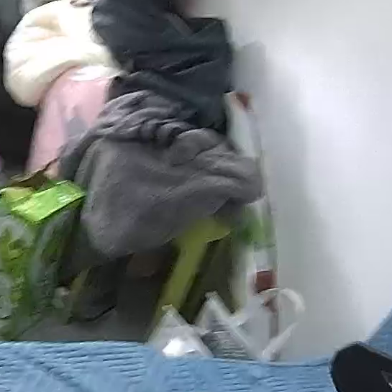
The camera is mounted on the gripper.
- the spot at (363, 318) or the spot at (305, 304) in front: spot at (363, 318)
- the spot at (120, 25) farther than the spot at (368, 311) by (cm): 24.8
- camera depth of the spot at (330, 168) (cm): 92.5
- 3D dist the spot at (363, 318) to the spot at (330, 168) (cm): 31.0
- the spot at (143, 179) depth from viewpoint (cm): 82.0
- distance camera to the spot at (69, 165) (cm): 96.6
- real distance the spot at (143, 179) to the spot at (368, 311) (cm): 49.4
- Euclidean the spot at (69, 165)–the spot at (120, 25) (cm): 38.0
